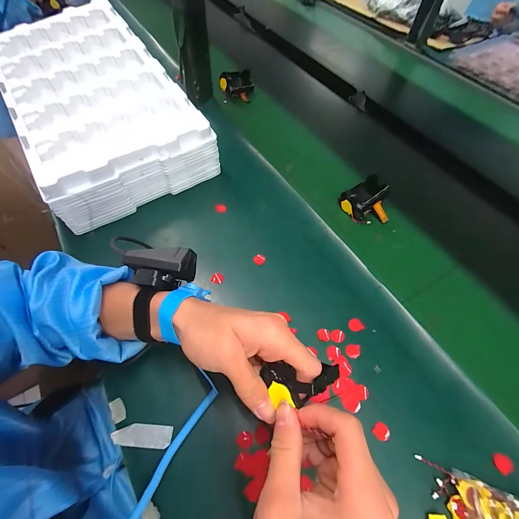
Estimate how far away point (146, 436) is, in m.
0.285
